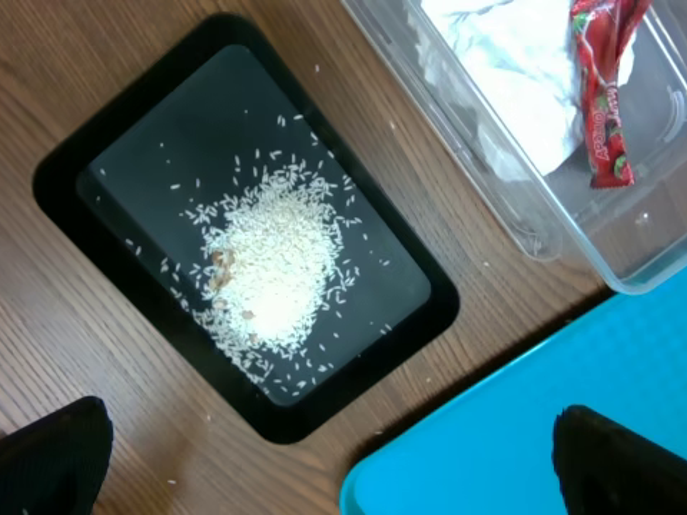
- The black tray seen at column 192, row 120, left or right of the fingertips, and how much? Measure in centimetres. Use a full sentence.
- The horizontal offset in the image from the tool tip to the black tray seen at column 192, row 120 is 10.6 centimetres left.
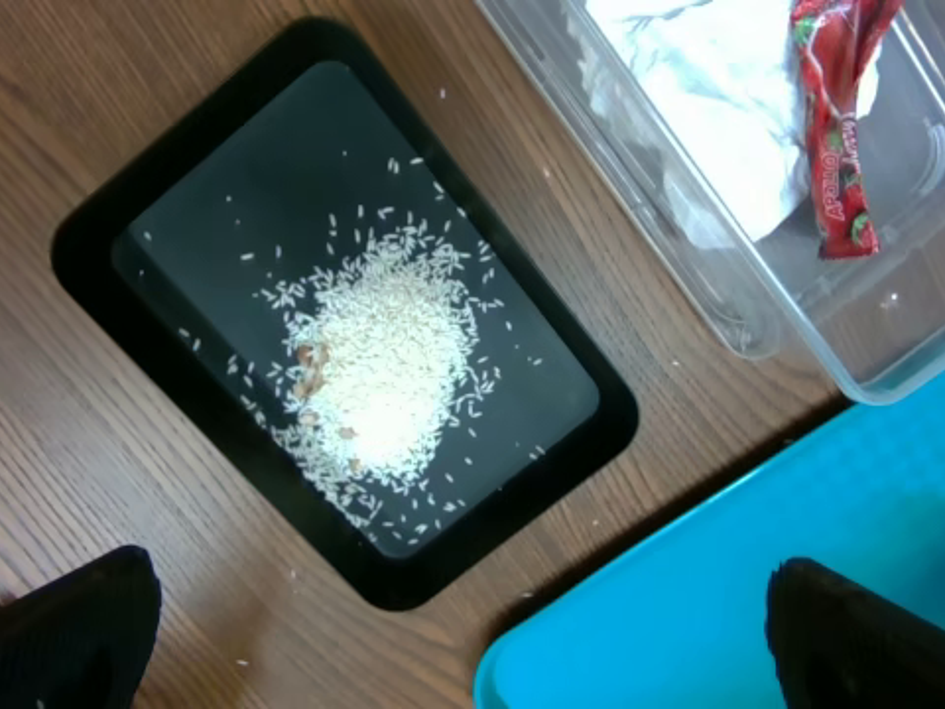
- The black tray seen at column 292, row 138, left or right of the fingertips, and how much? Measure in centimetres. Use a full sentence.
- The horizontal offset in the image from the tool tip to the black tray seen at column 292, row 138 is 9.4 centimetres left.
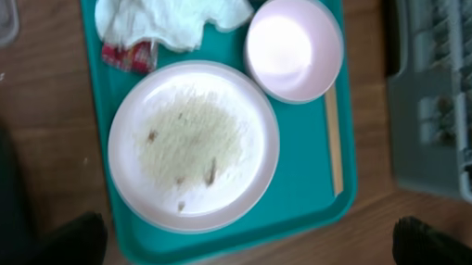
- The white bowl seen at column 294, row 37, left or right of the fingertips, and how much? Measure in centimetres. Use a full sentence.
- The horizontal offset in the image from the tool tip to the white bowl seen at column 294, row 37 is 5.2 centimetres right.
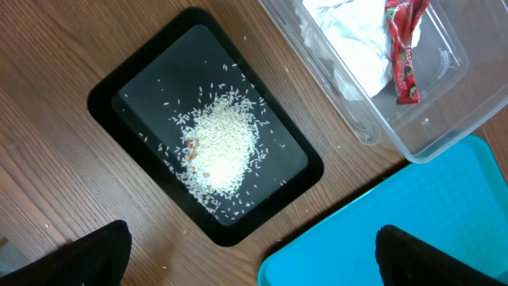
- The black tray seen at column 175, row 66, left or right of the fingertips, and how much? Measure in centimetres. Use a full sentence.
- The horizontal offset in the image from the tool tip to the black tray seen at column 175, row 66 is 10.6 centimetres left.
